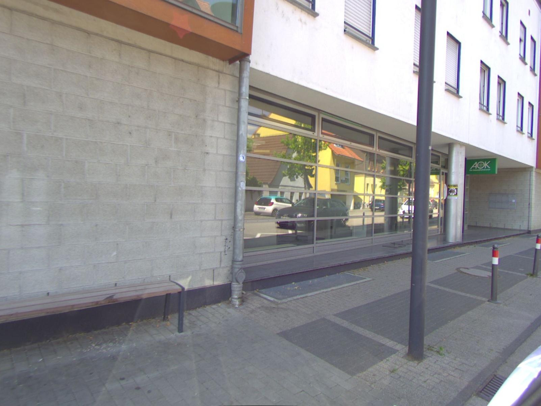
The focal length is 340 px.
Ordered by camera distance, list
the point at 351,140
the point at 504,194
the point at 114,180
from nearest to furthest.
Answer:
the point at 114,180
the point at 351,140
the point at 504,194

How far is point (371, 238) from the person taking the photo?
851cm

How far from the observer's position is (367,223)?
8.71 metres

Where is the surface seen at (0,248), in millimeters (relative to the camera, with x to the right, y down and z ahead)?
(-2312, 372, 2808)

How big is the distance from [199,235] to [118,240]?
0.95m

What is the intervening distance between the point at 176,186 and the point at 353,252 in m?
4.75

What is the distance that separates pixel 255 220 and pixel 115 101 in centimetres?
285

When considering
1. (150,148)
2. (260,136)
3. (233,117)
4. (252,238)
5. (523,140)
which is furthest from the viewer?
(523,140)

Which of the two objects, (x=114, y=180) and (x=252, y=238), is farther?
(x=252, y=238)

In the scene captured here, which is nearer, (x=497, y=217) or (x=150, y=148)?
(x=150, y=148)

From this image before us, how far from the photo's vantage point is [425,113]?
3.19 meters

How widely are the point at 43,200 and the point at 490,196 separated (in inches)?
747

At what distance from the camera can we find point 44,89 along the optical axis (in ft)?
9.83

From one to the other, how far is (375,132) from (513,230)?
39.8 ft

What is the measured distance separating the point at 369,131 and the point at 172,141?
5760mm

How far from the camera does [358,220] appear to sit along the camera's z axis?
29.1ft

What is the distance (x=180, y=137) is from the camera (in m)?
3.88

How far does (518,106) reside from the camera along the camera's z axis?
13261 millimetres

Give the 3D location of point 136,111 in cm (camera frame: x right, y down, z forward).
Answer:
(-144, -94, 353)

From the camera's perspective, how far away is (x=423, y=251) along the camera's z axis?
333 inches

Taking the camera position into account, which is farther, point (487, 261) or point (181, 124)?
point (487, 261)

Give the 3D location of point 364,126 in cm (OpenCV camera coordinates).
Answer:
(223, -175, 807)

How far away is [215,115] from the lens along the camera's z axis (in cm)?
419
